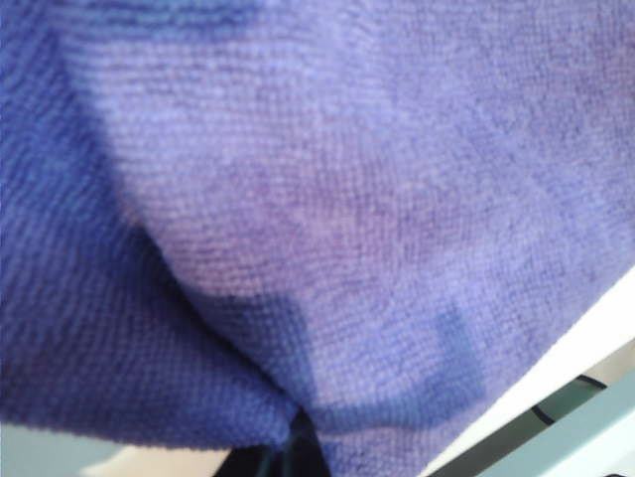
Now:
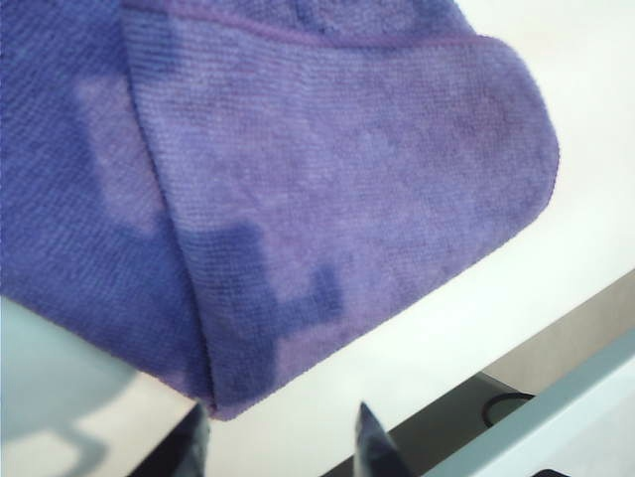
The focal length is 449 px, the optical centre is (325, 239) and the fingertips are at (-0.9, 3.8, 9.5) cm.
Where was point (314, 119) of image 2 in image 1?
[393, 89]
